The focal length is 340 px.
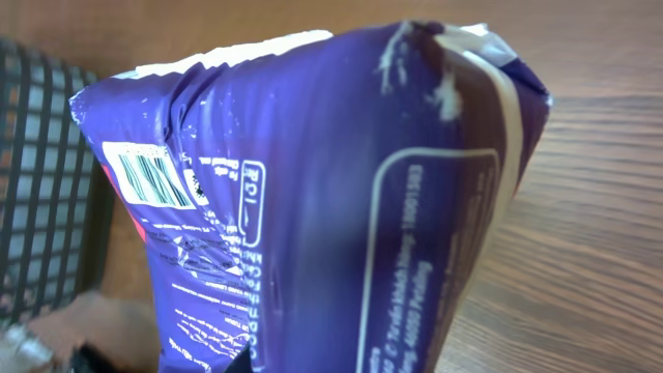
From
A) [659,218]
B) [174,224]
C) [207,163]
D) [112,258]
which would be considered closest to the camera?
[207,163]

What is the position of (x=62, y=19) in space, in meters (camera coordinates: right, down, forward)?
(-0.484, -0.303, 0.606)

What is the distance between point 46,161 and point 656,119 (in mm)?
613

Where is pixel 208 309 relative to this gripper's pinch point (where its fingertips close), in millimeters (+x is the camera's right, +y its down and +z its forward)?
(-39, 6, 15)

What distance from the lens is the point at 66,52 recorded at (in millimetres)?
596

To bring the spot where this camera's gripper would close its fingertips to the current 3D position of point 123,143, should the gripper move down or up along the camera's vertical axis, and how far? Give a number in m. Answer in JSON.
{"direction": "up", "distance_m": 0.046}

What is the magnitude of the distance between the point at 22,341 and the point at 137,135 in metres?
0.820

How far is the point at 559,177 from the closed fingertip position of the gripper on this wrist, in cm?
25.5

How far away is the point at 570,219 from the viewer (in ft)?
0.859

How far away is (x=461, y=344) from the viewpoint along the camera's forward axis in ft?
0.964

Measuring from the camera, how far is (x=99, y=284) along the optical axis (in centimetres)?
52.9

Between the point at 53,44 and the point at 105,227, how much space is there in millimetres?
384

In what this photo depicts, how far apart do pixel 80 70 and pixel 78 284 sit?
305mm

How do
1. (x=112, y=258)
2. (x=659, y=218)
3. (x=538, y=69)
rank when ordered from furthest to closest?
(x=112, y=258) → (x=538, y=69) → (x=659, y=218)

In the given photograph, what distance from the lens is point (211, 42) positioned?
0.439 meters

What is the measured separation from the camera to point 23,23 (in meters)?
0.669

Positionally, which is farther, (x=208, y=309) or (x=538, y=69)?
(x=538, y=69)

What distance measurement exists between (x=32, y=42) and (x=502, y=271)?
0.888 m

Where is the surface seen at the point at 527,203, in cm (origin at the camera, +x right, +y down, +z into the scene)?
(16.4, 1.5, 27.5)

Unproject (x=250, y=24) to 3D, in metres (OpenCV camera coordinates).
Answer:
(-0.096, -0.198, 0.412)

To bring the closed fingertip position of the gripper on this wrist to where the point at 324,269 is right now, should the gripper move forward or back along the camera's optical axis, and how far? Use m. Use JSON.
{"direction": "back", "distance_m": 0.037}

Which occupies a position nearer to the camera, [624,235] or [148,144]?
[148,144]

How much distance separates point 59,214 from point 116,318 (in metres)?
0.181

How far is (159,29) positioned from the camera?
48.7 centimetres

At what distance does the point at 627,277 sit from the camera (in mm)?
245

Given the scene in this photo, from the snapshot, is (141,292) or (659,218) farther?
(141,292)

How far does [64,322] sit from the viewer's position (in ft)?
1.867
